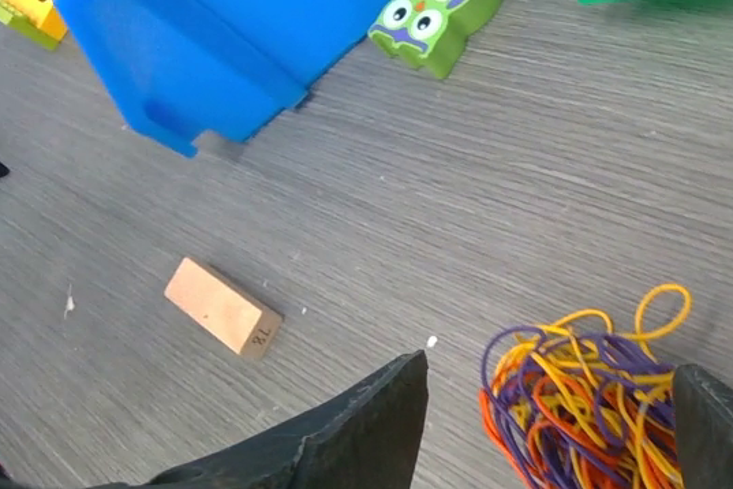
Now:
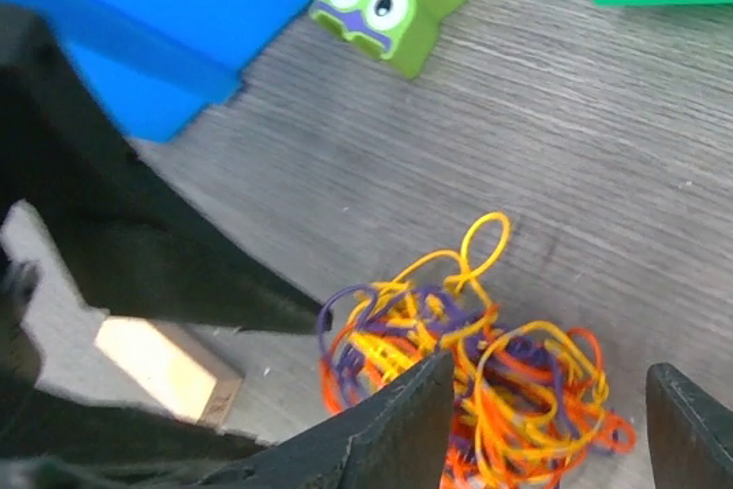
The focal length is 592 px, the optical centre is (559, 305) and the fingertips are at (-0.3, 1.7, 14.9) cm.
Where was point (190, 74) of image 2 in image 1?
[269, 78]
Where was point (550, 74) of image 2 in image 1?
[548, 66]
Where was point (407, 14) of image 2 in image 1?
[441, 27]
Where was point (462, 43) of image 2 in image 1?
[481, 51]
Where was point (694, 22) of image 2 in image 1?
[656, 22]
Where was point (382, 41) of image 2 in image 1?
[421, 46]
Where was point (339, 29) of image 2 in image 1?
[388, 43]
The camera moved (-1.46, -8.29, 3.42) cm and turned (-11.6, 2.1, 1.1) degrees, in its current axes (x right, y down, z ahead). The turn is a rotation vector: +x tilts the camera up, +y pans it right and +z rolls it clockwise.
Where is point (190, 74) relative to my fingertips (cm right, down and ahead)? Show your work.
Same point in image 1: (269, 78)
Lens distortion: small
Corrected for the turn = (269, 78) rotated by (11.6, -2.1, -1.1) degrees = (202, -73)
Disparity in y = -73 - 74 = -147 px
Pixels from centre = -73 - 305 = -378 px
Depth = (focal length * move down - pixels from centre * move ahead) / disparity = (592 * (-8.29) - (-378) * 3.42) / (-147) = (-4907.68 - (-1292.76)) / (-147) = -3614.92 / (-147) = 24.6 cm
Right of the camera ≈ -15.5 cm
Down from the camera ≈ -9.7 cm
From the fingertips = (right, down, depth) - fingertips = (-15.5, -9.7, 24.6) - (-0.3, 1.7, 14.9) = (-15.2, -11.4, 9.7) cm
Would closing now pinch that exact spot? no
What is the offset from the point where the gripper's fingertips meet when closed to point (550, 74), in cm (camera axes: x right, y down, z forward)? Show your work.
Same point in image 1: (548, 66)
Lens distortion: small
Corrected for the turn = (548, 66) rotated by (11.6, -2.1, -1.1) degrees = (517, -88)
Disparity in y = -88 - 74 = -162 px
Pixels from centre = -88 - 305 = -393 px
Depth = (focal length * move down - pixels from centre * move ahead) / disparity = (592 * (-8.29) - (-393) * 3.42) / (-162) = (-4907.68 - (-1344.06)) / (-162) = -3563.62 / (-162) = 22.0 cm
Right of the camera = (x - centre x) * depth / focal length = (550 - 559) * 22.0 / 592 = -0.3 cm
Down from the camera = (y - centre y) * depth / focal length = (74 - 305) * 22.0 / 592 = -8.6 cm
From the fingertips = (right, down, depth) - fingertips = (-0.3, -8.6, 22.0) - (-0.3, 1.7, 14.9) = (0.0, -10.3, 7.1) cm
Would closing now pinch that exact spot? no
